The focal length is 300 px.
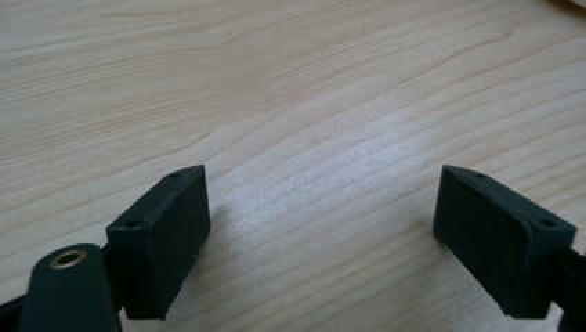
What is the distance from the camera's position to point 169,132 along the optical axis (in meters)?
0.122

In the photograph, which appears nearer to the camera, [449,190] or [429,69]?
[449,190]

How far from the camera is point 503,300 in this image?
6.2 cm

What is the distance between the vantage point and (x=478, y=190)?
6.9cm

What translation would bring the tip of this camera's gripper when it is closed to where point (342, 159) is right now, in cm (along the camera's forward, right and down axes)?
(0.3, 0.9, -1.0)

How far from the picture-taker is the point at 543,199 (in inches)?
4.26

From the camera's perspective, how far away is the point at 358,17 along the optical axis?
15.7cm

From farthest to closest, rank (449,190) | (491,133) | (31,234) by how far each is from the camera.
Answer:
(491,133)
(31,234)
(449,190)

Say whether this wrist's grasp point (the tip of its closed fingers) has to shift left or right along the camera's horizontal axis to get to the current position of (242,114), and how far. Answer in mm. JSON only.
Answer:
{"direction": "left", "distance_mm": 31}

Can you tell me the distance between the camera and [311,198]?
0.108 metres

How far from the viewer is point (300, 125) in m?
0.124

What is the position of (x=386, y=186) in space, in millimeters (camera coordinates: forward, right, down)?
(111, 34, 7)

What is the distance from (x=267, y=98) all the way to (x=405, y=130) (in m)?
0.060

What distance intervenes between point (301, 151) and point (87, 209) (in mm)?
80

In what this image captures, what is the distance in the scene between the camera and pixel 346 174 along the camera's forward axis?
113 mm

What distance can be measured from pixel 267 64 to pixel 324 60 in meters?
0.027

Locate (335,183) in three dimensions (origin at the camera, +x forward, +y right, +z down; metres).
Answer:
(0.111, 0.015, 0.006)

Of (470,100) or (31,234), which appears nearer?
(31,234)

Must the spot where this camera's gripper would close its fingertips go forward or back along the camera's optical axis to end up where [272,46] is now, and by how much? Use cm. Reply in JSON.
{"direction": "forward", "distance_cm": 3.3}

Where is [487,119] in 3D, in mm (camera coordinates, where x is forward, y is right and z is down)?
(125, 81, -20)

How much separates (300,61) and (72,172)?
0.105 metres

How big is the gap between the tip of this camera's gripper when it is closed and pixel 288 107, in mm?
38

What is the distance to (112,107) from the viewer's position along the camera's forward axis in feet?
0.420

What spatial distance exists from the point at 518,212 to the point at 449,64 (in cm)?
10.3

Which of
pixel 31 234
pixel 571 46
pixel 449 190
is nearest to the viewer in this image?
pixel 449 190

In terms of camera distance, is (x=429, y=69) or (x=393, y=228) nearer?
(x=393, y=228)
